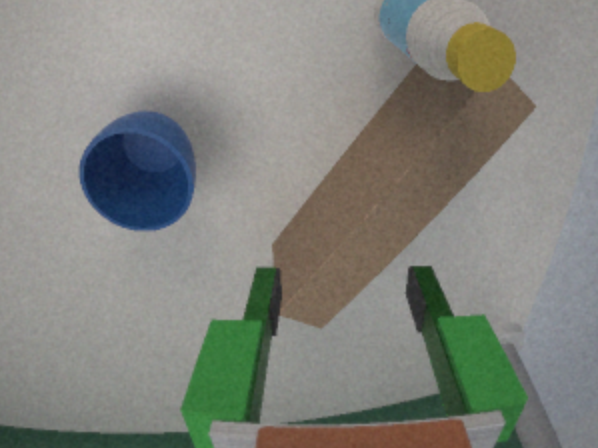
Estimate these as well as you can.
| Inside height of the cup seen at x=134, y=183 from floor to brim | 5.3 centimetres |
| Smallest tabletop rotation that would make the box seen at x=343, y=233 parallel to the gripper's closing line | 54° |
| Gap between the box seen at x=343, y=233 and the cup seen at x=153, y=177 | 9.3 centimetres |
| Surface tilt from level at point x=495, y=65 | 0° |
